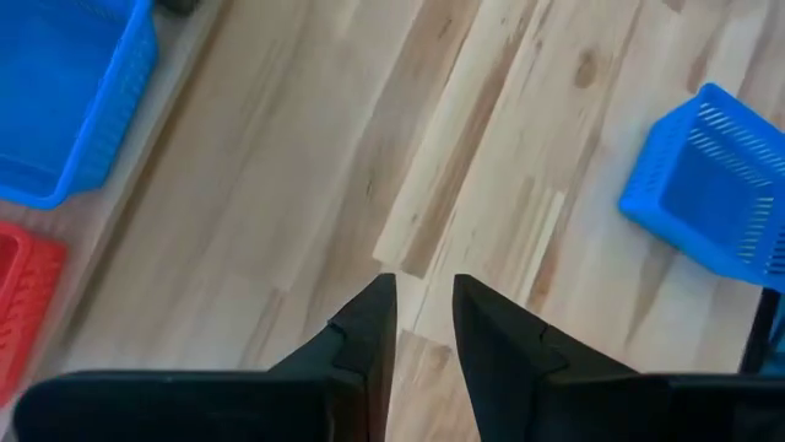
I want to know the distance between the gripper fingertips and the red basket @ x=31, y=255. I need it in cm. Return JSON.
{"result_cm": 17.8}

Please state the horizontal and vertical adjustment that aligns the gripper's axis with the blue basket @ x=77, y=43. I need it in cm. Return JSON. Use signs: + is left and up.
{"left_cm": 19.3, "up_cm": 7.6}

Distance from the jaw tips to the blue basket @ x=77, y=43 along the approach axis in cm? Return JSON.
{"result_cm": 15.0}

